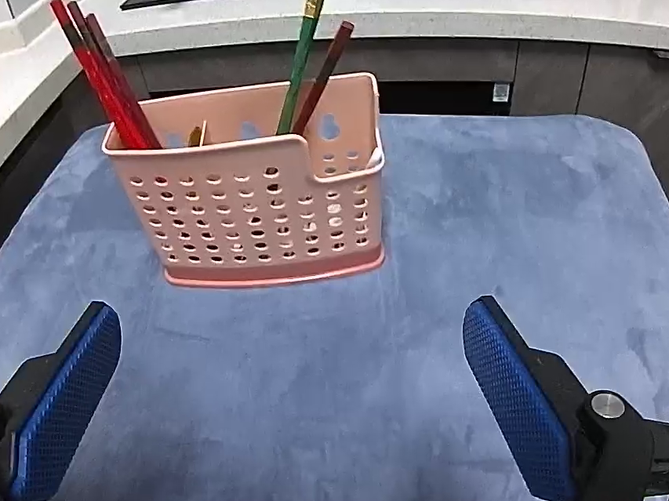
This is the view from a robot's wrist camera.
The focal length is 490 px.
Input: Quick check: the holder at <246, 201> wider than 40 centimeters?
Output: No
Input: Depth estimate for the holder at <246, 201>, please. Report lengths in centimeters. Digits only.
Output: 32.9
